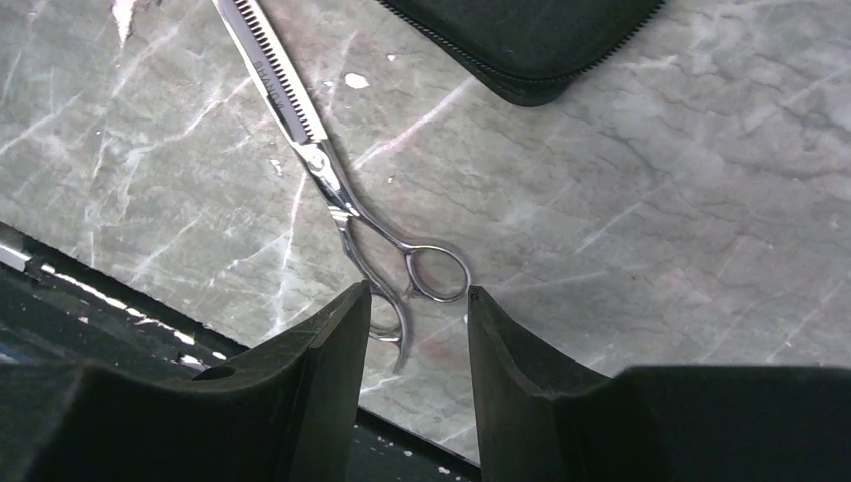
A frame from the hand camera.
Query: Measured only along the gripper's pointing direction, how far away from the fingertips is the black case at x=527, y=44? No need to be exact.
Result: 0.06 meters
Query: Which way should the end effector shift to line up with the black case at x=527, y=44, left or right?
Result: right
